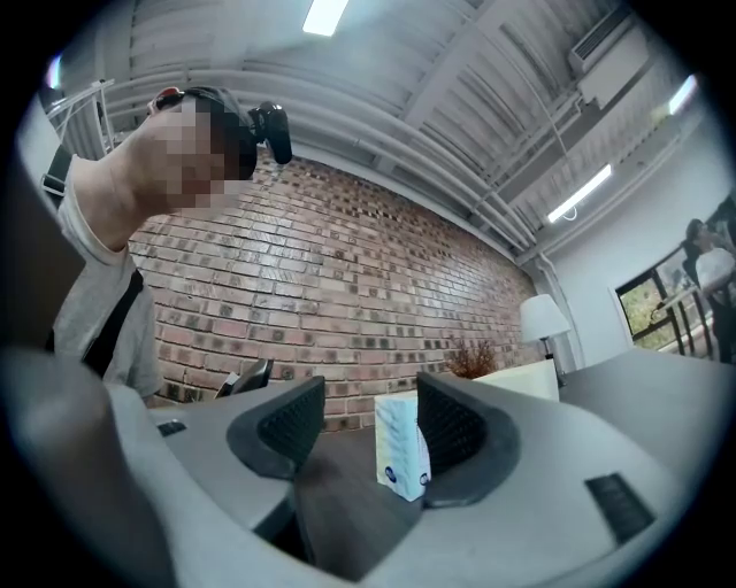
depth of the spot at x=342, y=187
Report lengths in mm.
roughly 1114 mm
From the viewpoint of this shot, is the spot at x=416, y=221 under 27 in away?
no
